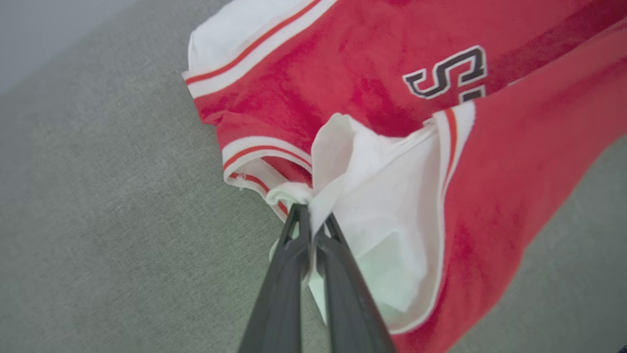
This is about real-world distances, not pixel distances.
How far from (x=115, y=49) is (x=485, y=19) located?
31.2cm

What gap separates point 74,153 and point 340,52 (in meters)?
0.232

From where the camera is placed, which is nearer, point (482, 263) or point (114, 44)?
point (482, 263)

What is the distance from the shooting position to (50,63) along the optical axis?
218 mm

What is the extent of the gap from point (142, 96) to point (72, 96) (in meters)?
0.072

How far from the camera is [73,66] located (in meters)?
0.214

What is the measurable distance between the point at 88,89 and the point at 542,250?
1.286 feet

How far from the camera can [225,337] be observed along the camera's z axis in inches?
6.57

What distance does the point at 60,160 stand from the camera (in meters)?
0.197

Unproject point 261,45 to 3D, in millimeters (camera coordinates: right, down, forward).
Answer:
(-33, -81, 163)

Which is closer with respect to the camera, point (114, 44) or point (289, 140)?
point (289, 140)

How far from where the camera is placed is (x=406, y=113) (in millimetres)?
172

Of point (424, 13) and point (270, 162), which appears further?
point (424, 13)

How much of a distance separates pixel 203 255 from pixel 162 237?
0.113 ft

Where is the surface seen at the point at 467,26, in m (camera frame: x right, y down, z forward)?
(0.117, -0.104, 0.177)

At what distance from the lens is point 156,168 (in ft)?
0.610

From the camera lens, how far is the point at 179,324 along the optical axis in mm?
170

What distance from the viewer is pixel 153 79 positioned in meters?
0.201

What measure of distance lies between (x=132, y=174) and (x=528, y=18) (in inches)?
13.23

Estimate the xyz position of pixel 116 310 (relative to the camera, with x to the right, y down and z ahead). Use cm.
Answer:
(-14.7, 11.0, 17.5)

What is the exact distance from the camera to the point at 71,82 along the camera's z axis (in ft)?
0.690
